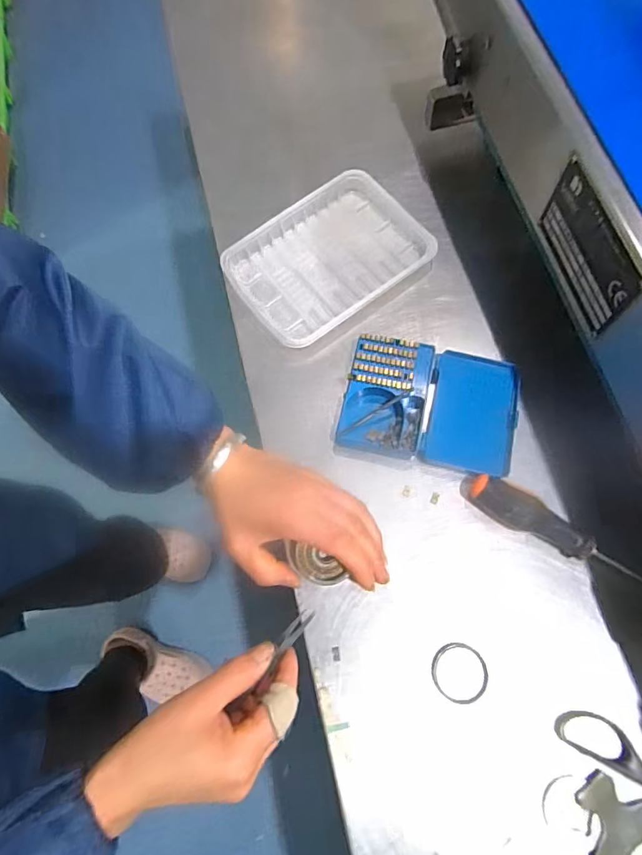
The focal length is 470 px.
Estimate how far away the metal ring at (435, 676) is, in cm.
35.1
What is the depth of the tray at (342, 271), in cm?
46.8
